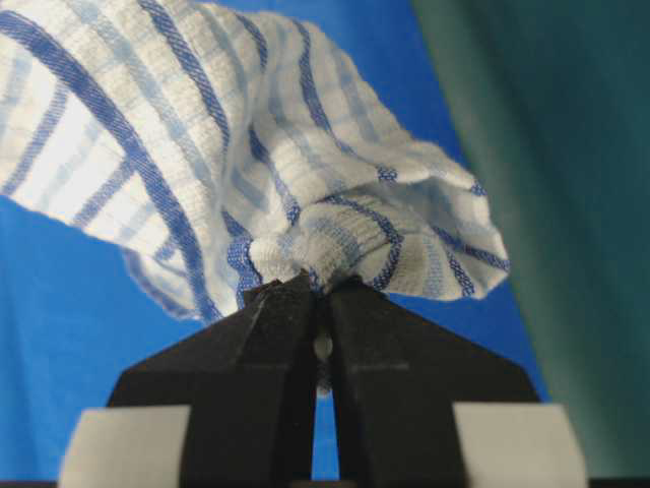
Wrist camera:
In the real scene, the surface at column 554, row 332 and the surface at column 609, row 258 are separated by 4 inches, point to point.
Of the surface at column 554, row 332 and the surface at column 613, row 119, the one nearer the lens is the surface at column 613, row 119.
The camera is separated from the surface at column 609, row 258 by 21 inches.
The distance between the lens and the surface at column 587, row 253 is 22 inches.
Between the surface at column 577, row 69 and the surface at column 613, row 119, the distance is 2 inches.
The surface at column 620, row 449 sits 22 inches from the camera.
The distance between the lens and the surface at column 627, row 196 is 20 inches.
